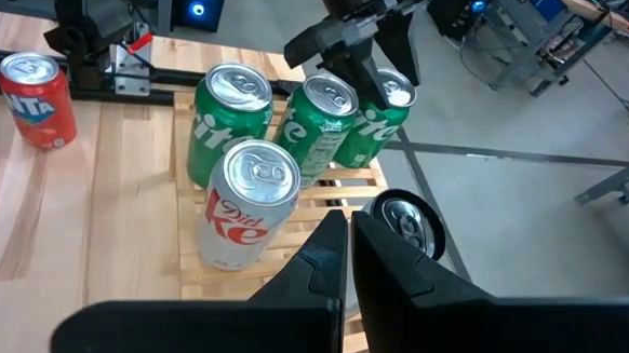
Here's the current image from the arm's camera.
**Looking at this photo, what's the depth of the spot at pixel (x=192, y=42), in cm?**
72.1

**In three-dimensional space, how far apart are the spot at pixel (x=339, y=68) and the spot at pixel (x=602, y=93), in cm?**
486.7

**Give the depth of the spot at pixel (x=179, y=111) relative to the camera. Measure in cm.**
40.0

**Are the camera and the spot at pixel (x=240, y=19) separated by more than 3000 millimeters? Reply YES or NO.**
NO

